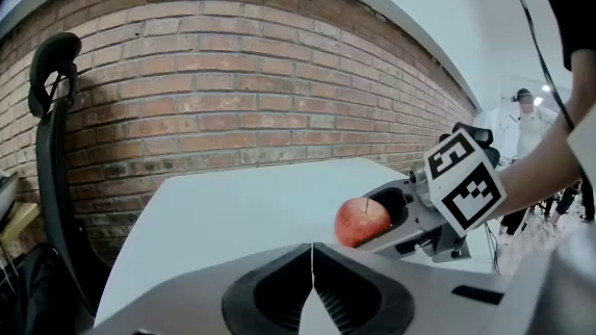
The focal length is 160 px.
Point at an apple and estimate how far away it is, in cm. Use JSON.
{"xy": [361, 217], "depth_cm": 19.1}
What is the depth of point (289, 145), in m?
0.56
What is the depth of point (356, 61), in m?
0.56
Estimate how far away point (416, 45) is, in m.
0.69
